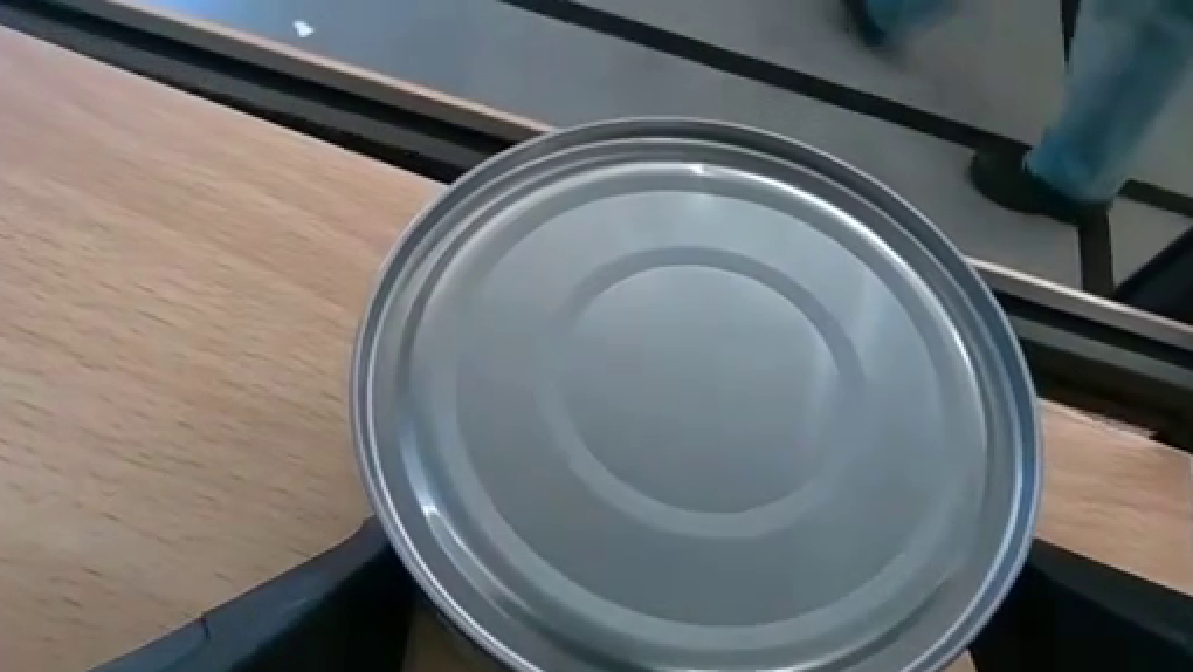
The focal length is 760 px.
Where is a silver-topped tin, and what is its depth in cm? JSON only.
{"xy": [695, 422], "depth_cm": 9.4}
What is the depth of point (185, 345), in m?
0.115
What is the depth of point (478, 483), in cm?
8.8
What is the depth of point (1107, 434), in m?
0.147
